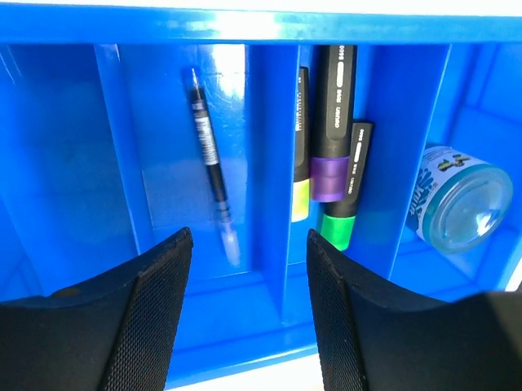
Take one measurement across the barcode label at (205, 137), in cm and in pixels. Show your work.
Real size ≈ 3.0 cm
Opposite edges: (201, 117), (212, 164)
Size in pixels = √((212 − 201)² + (164 − 117)²) = 48 px
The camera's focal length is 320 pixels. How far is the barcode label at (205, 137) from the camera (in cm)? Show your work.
Depth = focal length × real size / size in pixels = 320 × 3.0 / 48 = 20.0 cm
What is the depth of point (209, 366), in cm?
19.4
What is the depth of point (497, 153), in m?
0.225
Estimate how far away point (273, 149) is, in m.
0.190
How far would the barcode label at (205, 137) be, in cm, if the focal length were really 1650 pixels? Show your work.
Depth = focal length × real size / size in pixels = 1650 × 3.0 / 48 = 103.1 cm
